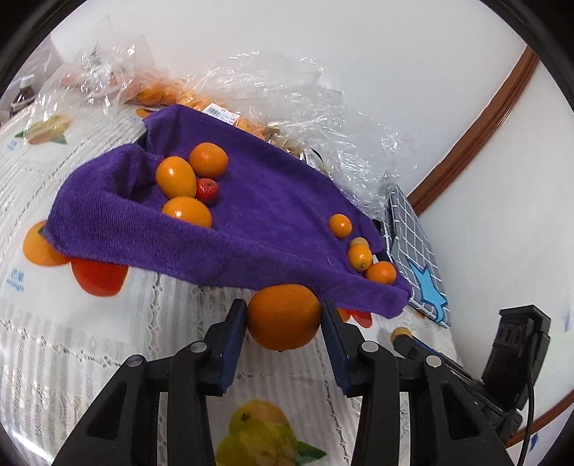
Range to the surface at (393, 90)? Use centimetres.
Maybe 39 centimetres.

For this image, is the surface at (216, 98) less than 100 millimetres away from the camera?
No

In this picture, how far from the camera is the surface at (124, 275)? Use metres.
Depth: 0.11 metres.

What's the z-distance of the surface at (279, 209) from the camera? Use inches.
10 inches.

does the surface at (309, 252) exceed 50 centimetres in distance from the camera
No

